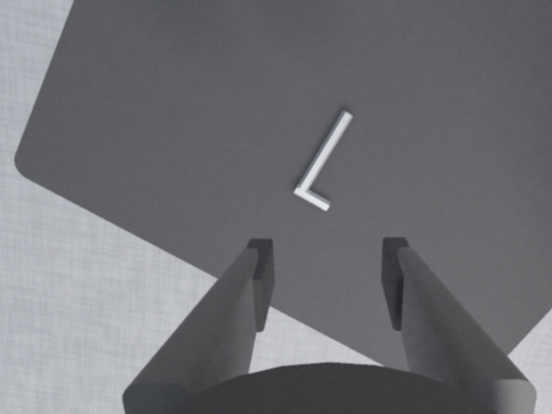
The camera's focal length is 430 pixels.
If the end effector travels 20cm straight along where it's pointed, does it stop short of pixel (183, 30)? no
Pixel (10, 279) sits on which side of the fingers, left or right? left
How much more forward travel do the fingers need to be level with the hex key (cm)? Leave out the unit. 9.8
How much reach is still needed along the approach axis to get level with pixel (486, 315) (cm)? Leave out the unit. 10.5
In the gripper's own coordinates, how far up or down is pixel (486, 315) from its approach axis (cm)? down: 8.9
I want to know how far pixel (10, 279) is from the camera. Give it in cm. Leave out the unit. 26.9
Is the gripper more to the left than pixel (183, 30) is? no
